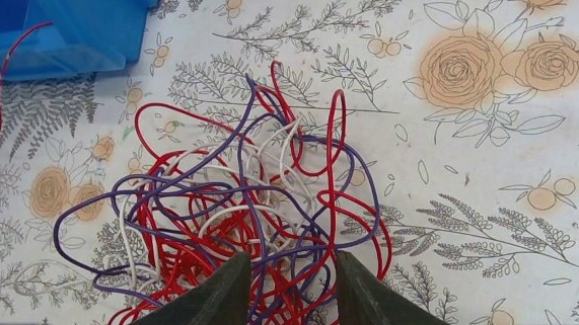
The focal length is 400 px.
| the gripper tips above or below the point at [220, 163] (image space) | below |
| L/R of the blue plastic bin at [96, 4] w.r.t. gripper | left |
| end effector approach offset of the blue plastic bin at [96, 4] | 0.170 metres |
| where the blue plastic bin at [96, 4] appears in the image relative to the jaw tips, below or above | above |
